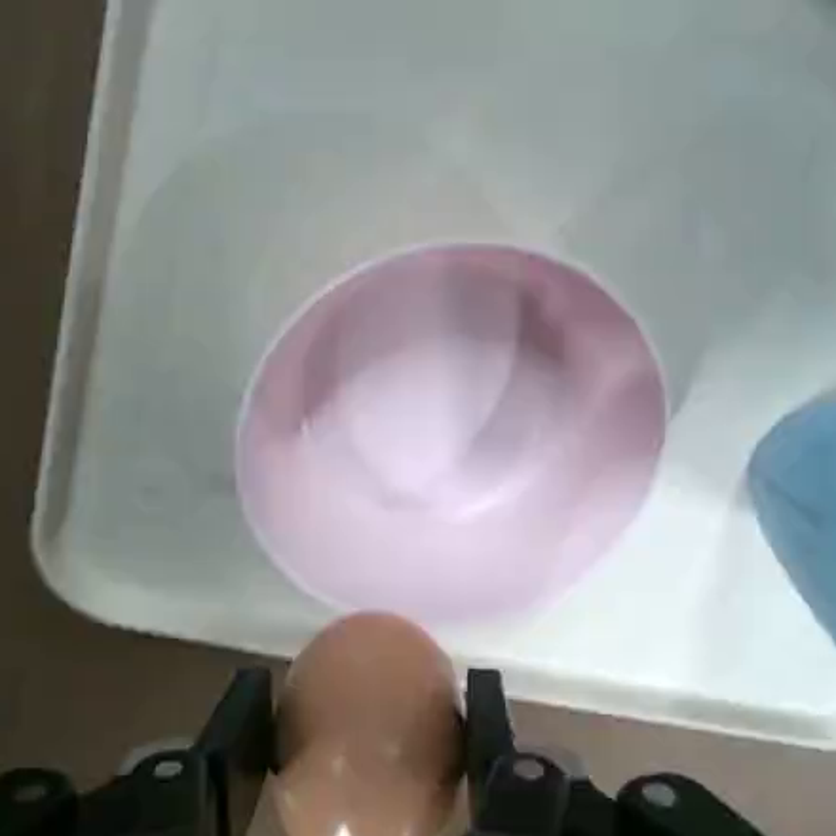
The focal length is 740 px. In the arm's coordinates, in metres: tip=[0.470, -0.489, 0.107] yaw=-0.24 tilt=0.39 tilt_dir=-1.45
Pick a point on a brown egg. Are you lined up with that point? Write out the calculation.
Brown egg: at (363, 736)
Going straight down, the gripper lands at: (370, 705)
Gap right in the picture ≈ -0.002 m
Gap up in the picture ≈ 0.010 m, after correcting for the viewing angle (in raw pixels, the point is below the landing spot)
Picture right, in the arm's axes = (cos(yaw), sin(yaw)) = (cos(-0.24), sin(-0.24)) = (0.971, -0.238)
Picture up, in the arm's axes = (-sin(yaw), cos(yaw)) = (0.238, 0.971)
Move = gap right × picture right + gap up × picture up = -0.002 × (0.971, -0.238) + 0.010 × (0.238, 0.971) = (0.000, 0.010) m
Target = tip + move = (0.470, -0.489) + (0.000, 0.010) = (0.470, -0.479) m
Distance to move = √(0.000² + 0.010²) = 0.010 m
Lined up (within 0.02 m)? 0.010 < 0.02, so yes
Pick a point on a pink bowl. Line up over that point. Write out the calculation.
Pink bowl: at (453, 428)
Going straight down, the gripper lands at: (370, 705)
Gap right in the picture ≈ 0.035 m
Gap up in the picture ≈ 0.015 m
Picture right, in the arm's axes = (cos(yaw), sin(yaw)) = (cos(-0.24), sin(-0.24)) = (0.971, -0.238)
Picture up, in the arm's axes = (-sin(yaw), cos(yaw)) = (0.238, 0.971)
Move = gap right × picture right + gap up × picture up = 0.035 × (0.971, -0.238) + 0.015 × (0.238, 0.971) = (0.038, 0.006) m
Target = tip + move = (0.470, -0.489) + (0.038, 0.006) = (0.508, -0.483) m
Distance to move = √(0.038² + 0.006²) = 0.038 m
Lined up already (within 0.02 m)? 0.038 ≥ 0.02, so no
